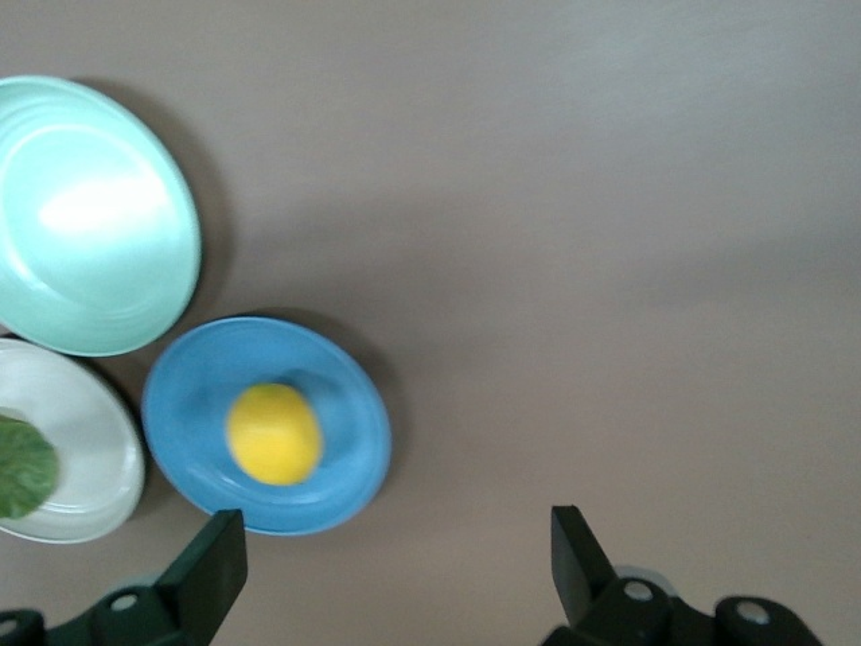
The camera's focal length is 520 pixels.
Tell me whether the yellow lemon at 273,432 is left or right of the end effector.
left
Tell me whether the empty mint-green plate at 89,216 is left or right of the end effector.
left
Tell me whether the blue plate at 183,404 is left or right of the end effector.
left
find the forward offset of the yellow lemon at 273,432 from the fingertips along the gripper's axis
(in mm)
207
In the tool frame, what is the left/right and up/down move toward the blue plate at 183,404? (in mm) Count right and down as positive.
[-193, 36]
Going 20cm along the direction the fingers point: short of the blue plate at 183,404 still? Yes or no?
Yes.
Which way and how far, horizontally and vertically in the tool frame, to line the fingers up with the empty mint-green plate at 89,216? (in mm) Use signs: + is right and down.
[-243, -115]
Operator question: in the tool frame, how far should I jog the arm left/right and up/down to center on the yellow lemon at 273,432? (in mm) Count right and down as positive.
[-102, 42]
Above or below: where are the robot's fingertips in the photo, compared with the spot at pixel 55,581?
Above.
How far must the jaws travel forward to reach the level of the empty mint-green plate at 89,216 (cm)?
23.7
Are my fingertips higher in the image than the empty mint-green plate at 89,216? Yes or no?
No.
